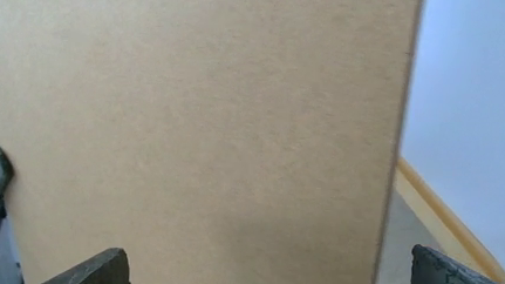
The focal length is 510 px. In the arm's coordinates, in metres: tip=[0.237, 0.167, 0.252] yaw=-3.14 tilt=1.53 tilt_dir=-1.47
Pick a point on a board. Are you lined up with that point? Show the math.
Board: pixel (190, 9)
Spot straight below the gripper: (273, 258)
Offset right in the picture ~ 0.034 m (measured parallel to the ground, though from here the point appears left of the landing spot)
Offset up in the picture ~ 0.051 m
Picture right, in the arm's axes = (cos(yaw), sin(yaw)) = (cos(-3.14), sin(-3.14)) = (-1.000, -0.002)
Picture up, in the arm's axes = (-sin(yaw), cos(yaw)) = (0.002, -1.000)
Move = offset right * picture right + offset up * picture up = 0.034 * (-1.000, -0.002) + 0.051 * (0.002, -1.000) = (-0.034, -0.051) m
Target = tip + move = (0.237, 0.167) + (-0.034, -0.051) = (0.203, 0.116) m
Distance to move = sqrt((-0.034)**2 + (-0.051)**2) = 0.061 m
Lined up (within 0.02 m)? 0.061 >= 0.02, so no
